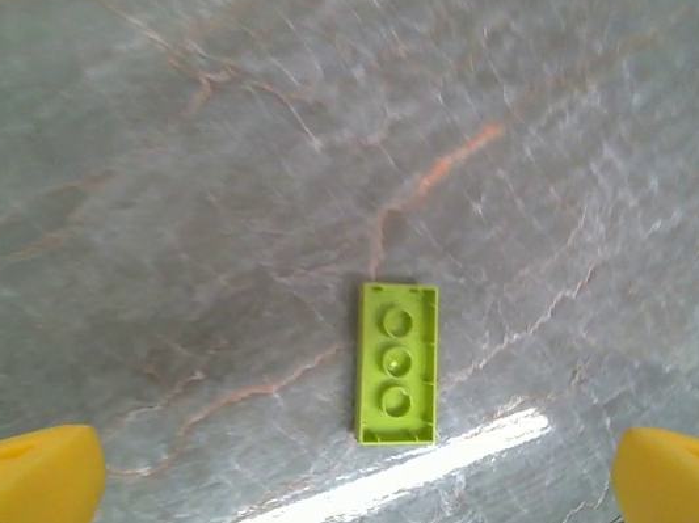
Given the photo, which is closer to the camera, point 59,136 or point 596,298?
point 59,136

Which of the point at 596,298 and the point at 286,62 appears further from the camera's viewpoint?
the point at 596,298

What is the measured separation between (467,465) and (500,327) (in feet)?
0.205

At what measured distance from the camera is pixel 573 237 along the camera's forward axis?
24.8 cm

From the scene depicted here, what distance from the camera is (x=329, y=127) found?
0.744 feet

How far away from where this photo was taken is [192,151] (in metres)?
0.213

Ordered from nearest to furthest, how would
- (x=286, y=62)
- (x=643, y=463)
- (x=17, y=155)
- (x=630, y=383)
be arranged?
(x=643, y=463) → (x=17, y=155) → (x=286, y=62) → (x=630, y=383)

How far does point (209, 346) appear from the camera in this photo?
0.206 meters

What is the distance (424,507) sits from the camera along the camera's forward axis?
218mm

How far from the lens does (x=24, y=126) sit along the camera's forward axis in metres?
0.199

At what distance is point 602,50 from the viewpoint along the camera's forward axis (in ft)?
0.867

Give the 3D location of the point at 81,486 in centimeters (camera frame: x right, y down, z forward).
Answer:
(-4.6, 3.9, 8.8)

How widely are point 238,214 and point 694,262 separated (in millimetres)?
229

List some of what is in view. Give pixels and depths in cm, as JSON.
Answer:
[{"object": "lime green lego", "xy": [396, 363], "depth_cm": 21.4}, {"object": "table", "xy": [134, 142], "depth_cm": 20.8}]

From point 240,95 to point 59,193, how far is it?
0.082 meters

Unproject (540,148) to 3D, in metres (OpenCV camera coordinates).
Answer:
(0.093, -0.055, 0.249)

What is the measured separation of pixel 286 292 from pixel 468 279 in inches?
3.25

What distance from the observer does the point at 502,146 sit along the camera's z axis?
0.804ft
